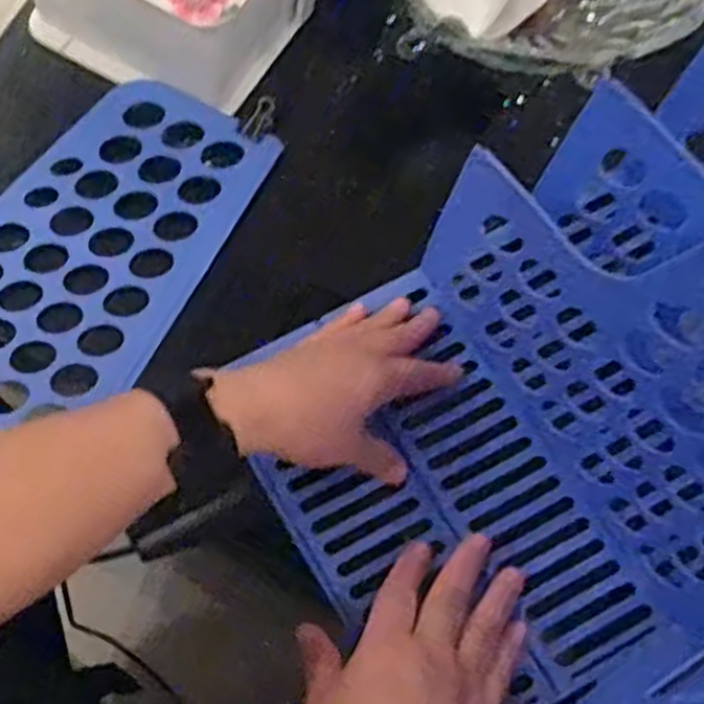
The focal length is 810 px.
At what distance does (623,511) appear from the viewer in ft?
1.58

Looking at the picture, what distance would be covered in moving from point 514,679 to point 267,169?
13.57 inches

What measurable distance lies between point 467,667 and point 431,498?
0.10 m

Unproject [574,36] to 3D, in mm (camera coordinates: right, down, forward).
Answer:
(133, -195, 569)

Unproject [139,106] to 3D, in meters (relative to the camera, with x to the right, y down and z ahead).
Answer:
(-0.144, -0.164, 0.543)

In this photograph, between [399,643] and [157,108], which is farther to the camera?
[157,108]

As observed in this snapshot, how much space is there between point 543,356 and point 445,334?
0.190 ft

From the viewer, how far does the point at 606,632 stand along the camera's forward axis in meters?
0.46

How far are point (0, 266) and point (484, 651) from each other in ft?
1.20

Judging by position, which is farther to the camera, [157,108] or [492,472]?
[157,108]

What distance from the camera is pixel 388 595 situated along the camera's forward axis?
426mm

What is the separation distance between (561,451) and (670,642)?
0.12 metres

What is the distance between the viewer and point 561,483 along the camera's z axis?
19.30 inches

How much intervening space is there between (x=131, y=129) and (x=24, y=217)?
0.09 meters

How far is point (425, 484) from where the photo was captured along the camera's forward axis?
1.571ft

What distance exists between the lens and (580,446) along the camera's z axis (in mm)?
495

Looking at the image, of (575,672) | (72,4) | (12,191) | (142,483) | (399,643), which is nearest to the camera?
(142,483)

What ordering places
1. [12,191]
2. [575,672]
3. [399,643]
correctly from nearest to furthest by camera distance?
[399,643] → [575,672] → [12,191]

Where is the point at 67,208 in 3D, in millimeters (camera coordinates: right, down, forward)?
(-186, -93, 512)

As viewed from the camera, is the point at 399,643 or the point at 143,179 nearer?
the point at 399,643

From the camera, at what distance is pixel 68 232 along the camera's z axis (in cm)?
50.9

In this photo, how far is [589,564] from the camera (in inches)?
18.70

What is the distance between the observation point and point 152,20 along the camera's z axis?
55.6 centimetres
